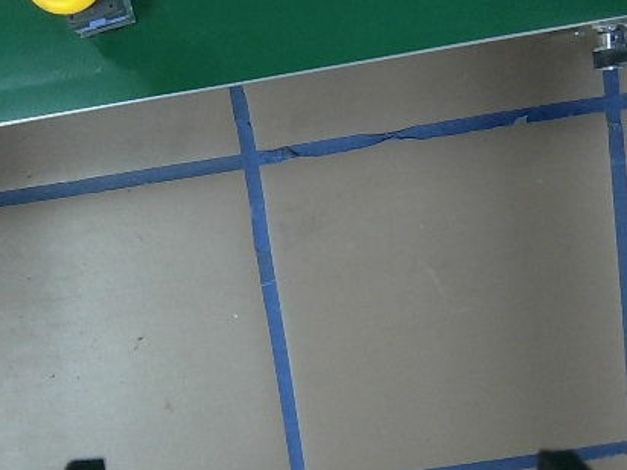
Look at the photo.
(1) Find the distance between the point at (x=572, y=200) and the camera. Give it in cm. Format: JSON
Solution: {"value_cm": 48.0}
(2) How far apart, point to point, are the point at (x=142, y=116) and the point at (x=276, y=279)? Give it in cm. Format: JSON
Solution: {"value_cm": 14.0}
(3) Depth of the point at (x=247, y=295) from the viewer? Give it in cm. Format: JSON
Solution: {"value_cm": 48.1}
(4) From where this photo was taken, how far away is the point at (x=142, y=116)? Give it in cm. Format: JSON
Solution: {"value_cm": 45.6}
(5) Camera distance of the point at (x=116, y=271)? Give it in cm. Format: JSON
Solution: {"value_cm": 47.3}
